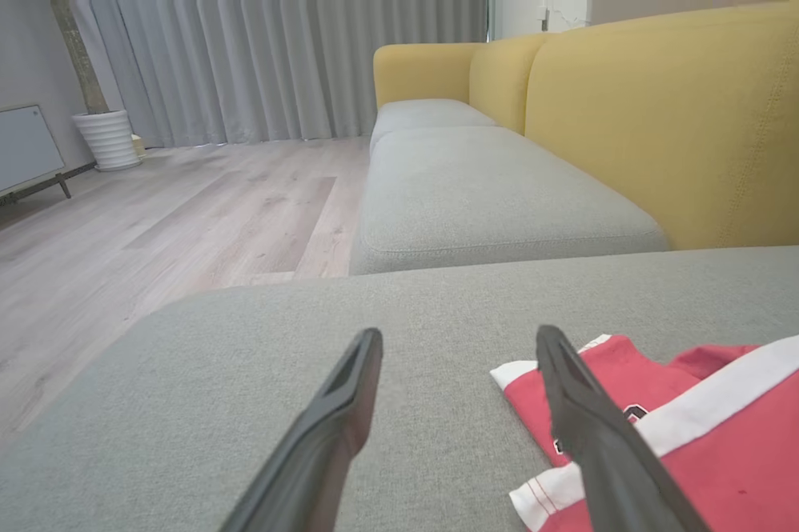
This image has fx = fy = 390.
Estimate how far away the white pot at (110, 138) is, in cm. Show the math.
Physical size ≈ 28.7 cm
Edge pixels: (88, 145), (131, 132)
Size in the image = √((131 − 88)² + (145 − 132)²) = 45 px
Depth = focal length × physical size / size in the image = 390 × 28.7 / 45 = 248.7 cm
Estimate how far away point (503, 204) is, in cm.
70.9
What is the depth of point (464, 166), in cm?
90.3
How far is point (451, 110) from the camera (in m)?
2.025
